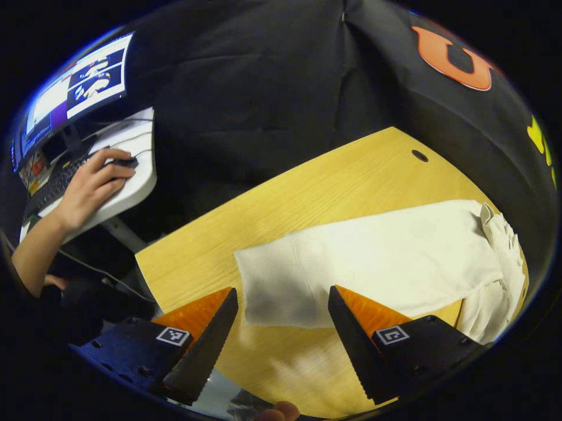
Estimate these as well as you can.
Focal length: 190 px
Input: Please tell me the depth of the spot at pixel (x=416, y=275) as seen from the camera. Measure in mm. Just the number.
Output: 166
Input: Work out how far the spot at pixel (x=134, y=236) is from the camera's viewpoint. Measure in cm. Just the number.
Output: 58.3
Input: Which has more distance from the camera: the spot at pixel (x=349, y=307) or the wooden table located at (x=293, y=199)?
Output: wooden table located at (x=293, y=199)
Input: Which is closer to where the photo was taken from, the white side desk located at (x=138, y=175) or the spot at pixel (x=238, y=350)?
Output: spot at pixel (x=238, y=350)
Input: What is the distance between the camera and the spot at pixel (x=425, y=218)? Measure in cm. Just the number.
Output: 22.2
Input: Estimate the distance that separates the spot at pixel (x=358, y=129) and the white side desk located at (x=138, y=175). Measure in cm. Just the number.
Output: 75.4
